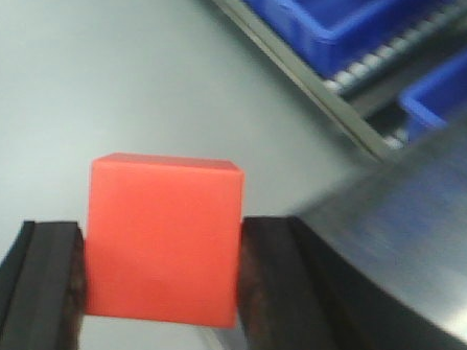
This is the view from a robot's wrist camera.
With the gripper opened to 0.018m, will the red block fit between the fingers? no
Say the depth of the red block. Roughly is fine. 0.11m
